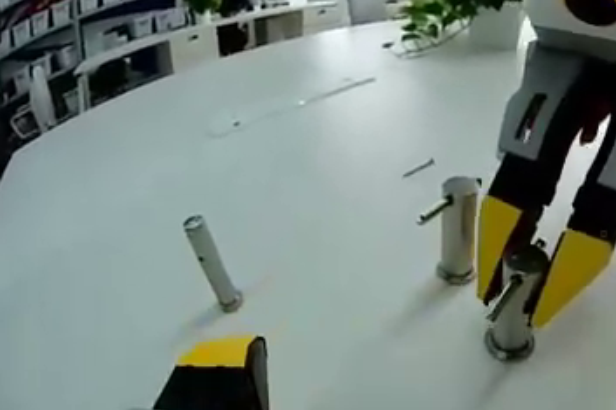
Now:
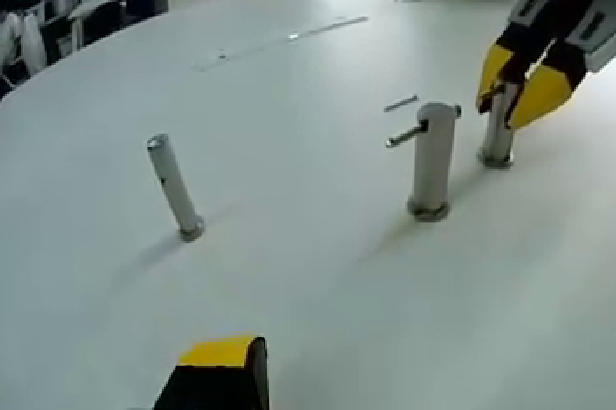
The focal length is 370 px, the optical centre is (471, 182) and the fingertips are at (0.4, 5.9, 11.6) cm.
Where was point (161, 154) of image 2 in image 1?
[199, 235]
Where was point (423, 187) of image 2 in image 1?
[451, 254]
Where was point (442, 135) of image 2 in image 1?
[466, 207]
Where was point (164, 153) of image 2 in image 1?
[201, 234]
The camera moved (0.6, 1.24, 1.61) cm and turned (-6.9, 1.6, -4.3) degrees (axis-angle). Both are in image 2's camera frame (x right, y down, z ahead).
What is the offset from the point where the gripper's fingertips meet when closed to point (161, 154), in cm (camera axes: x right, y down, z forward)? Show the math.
In image 1: (199, 235)
Lens distortion: too large to triangulate
Depth by eye ≈ 13.6 cm
Right of the camera ≈ -15.4 cm
Down from the camera ≈ -1.4 cm
Offset = (right, down, depth) - fingertips = (-15.4, -1.4, 13.6) - (0.4, 5.9, 11.6) = (-15.8, -7.3, 2.0) cm
Between the fingers? no
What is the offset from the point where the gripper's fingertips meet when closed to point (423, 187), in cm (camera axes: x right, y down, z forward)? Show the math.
In image 1: (451, 254)
Lens distortion: small
Corrected for the turn = (451, 254) rotated by (6.9, -1.6, 4.3) degrees = (437, 207)
Parallax in y = 207 - 187 = 20 px
Pixels from centre = 207 - 182 = 25 px
Depth = (focal length × move down - pixels from centre × move ahead) / parallax = (370 × 1.24 - 25 × 1.61) / 20 = (458.8 - 40.25) / 20 = 418.55 / 20 = 20.9 cm
Right of the camera = (x - centre x) × depth / focal length = (423 - 471) × 20.9 / 370 = -2.7 cm
Down from the camera = (y - centre y) × depth / focal length = (187 - 182) × 20.9 / 370 = 0.3 cm
Offset = (right, down, depth) - fingertips = (-2.7, 0.3, 20.9) - (0.4, 5.9, 11.6) = (-3.1, -5.6, 9.3) cm
Between the fingers? no
